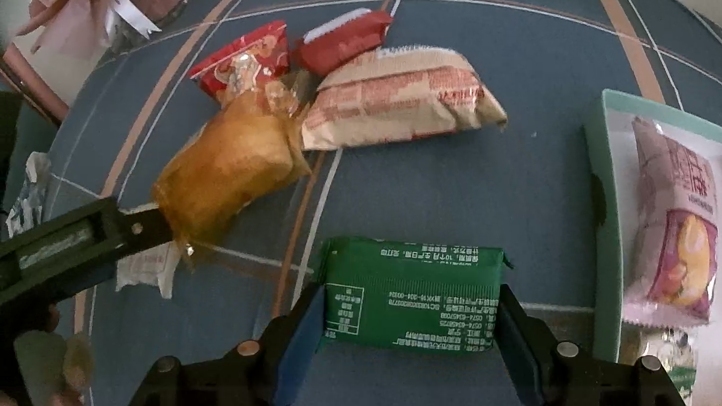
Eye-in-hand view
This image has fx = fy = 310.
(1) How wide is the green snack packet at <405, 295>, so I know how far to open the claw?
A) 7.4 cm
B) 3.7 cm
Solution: B)
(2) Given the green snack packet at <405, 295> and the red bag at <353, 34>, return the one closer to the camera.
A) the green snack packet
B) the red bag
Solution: A)
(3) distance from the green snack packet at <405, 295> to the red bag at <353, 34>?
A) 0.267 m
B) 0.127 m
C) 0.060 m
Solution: B)
